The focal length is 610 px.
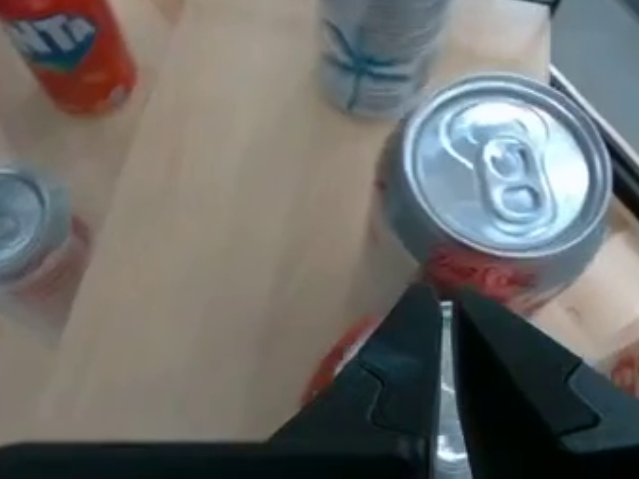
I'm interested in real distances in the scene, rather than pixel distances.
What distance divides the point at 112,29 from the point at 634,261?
39.6 cm

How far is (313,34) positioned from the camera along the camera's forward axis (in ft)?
1.042

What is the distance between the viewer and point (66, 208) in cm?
31.5

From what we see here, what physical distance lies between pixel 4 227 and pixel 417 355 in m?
0.276

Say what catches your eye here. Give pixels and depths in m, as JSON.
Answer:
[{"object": "silver-topped red can", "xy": [507, 181], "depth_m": 0.148}]

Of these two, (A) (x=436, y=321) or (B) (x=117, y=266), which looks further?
(B) (x=117, y=266)

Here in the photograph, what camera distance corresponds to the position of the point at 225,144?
11.50 inches

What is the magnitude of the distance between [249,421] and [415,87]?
15.8cm

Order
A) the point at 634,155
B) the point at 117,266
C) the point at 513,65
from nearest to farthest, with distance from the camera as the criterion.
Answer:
the point at 117,266, the point at 513,65, the point at 634,155

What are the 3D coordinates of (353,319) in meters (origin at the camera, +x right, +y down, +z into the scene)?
(0.015, 0.033, 0.259)

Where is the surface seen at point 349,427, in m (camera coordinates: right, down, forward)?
(0.003, 0.019, 0.062)

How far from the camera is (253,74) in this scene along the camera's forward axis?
308 millimetres

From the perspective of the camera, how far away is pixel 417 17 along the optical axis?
8.99 inches

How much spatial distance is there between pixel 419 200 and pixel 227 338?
0.444ft

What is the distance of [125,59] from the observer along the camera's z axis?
1.462ft

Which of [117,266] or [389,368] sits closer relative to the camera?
[389,368]

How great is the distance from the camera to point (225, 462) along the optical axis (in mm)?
37

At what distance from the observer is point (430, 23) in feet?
0.771
